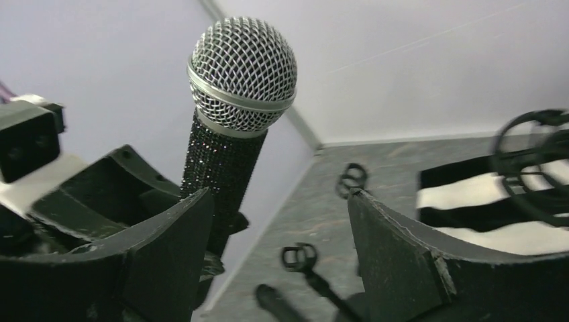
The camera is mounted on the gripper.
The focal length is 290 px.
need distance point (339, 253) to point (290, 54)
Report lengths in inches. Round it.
around 22 in
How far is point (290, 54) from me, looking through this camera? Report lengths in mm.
around 135 mm
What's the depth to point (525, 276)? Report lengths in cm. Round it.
around 4 cm
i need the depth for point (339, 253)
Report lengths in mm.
around 625 mm
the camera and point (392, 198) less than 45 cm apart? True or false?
false
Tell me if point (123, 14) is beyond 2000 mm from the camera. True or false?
false
